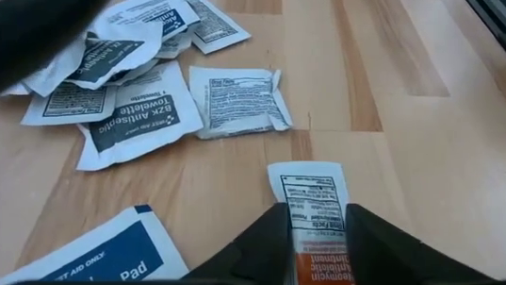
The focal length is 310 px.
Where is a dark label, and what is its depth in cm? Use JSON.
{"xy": [140, 117], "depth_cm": 12.1}
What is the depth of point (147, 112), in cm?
12.2
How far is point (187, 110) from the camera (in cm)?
12.5
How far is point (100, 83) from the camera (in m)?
0.120
